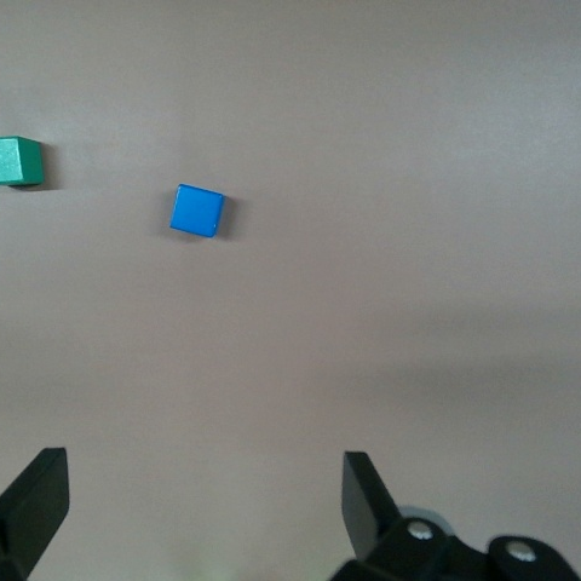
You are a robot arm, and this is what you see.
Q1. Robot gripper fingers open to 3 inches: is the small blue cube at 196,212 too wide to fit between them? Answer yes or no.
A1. No

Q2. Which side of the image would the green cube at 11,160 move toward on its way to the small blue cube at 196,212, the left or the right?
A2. Right

